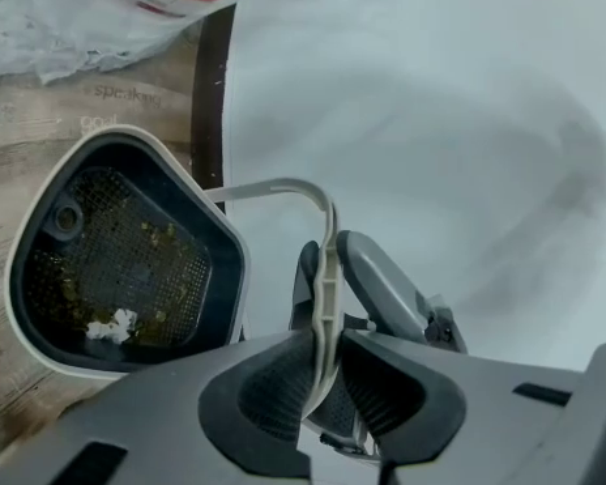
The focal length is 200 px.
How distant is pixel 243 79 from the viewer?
273 millimetres

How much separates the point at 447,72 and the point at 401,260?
312 mm

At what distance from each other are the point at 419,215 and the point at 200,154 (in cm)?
39.5

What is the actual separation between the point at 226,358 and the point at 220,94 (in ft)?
1.27

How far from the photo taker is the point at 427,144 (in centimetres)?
23.7

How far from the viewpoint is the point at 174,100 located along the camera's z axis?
0.865ft

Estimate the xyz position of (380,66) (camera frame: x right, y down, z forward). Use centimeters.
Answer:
(10.9, -26.4, 21.8)

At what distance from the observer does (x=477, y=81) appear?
180 millimetres

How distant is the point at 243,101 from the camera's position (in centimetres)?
28.6

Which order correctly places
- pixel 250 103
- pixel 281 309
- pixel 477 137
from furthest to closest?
1. pixel 281 309
2. pixel 250 103
3. pixel 477 137

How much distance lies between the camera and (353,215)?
29.8 centimetres

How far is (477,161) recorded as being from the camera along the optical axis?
221mm

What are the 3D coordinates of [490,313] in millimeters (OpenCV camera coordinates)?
(361, 143, 275)

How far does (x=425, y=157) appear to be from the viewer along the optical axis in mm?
244

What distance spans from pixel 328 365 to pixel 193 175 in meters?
0.39

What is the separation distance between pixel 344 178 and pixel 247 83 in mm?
234

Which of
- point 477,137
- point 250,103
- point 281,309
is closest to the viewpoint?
point 477,137

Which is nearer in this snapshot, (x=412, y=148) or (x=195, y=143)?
(x=412, y=148)

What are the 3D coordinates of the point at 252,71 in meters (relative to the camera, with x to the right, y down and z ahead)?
(-0.091, -0.285, 0.265)

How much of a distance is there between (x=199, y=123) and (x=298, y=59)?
207 mm

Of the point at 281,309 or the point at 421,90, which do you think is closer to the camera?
the point at 421,90

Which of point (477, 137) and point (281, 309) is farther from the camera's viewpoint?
point (281, 309)

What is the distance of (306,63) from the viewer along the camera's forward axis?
243 millimetres
